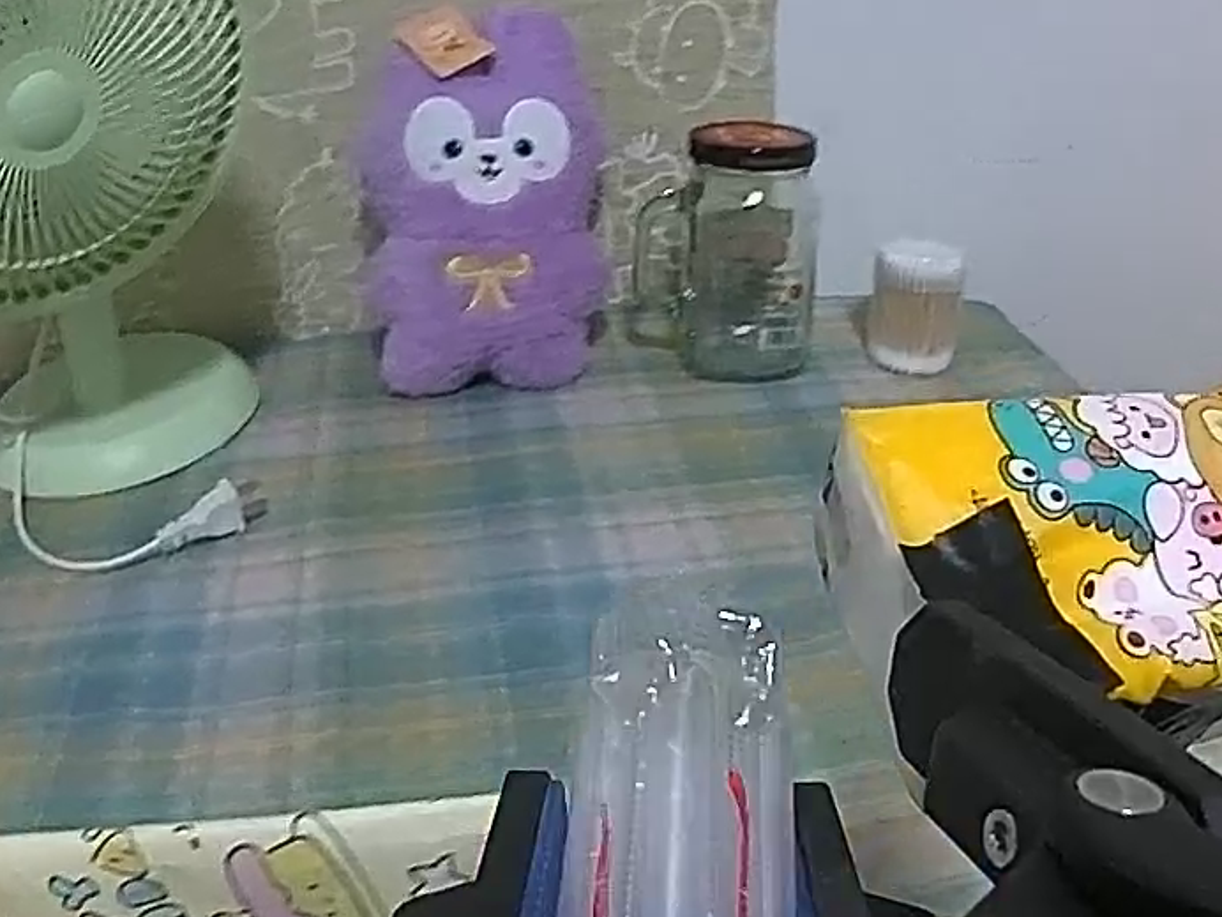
Q1. For the purple plush bunny to end up at the green desk fan, does it shift right or left?
A1. left

Q2. is the purple plush bunny narrow enough for a gripper opening of 0.3 m? Yes or no?
A2. yes

Q3. The green desk fan is fixed. To meet it, should the purple plush bunny go farther from the camera or closer to the camera? Reply with one of those two words.
A3. closer

